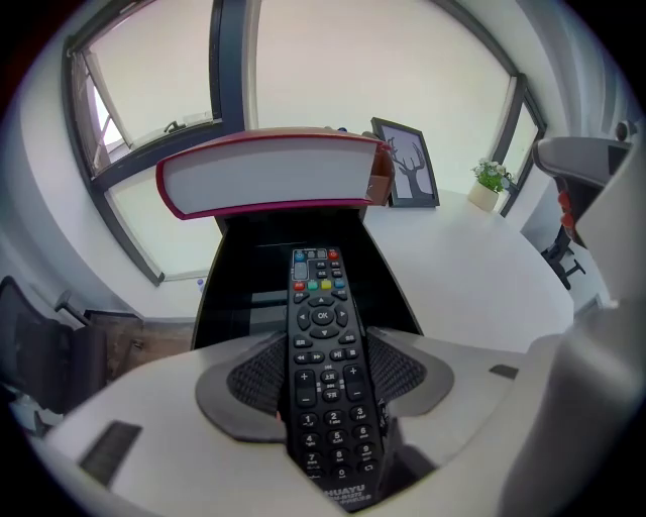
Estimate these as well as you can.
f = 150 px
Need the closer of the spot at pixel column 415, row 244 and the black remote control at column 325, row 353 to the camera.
Out of the spot at pixel column 415, row 244 and the black remote control at column 325, row 353, closest to the camera is the black remote control at column 325, row 353.

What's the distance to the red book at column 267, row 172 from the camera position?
The red book at column 267, row 172 lies at roughly 9.5 cm from the camera.

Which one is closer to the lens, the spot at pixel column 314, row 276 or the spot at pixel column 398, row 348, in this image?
Comparing how far the spot at pixel column 314, row 276 and the spot at pixel column 398, row 348 are from the camera, the nearer is the spot at pixel column 398, row 348.

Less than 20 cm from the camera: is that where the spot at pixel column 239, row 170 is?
yes

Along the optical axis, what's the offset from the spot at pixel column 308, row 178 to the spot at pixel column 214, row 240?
How much farther the spot at pixel column 214, row 240 is than the spot at pixel column 308, row 178 from the camera: 66.4 cm.

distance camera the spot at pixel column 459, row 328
The distance between the camera and the spot at pixel column 459, row 328 comes out to 12.4 cm.

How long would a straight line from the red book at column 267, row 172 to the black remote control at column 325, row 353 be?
The actual distance between the red book at column 267, row 172 and the black remote control at column 325, row 353 is close to 12.6 cm.

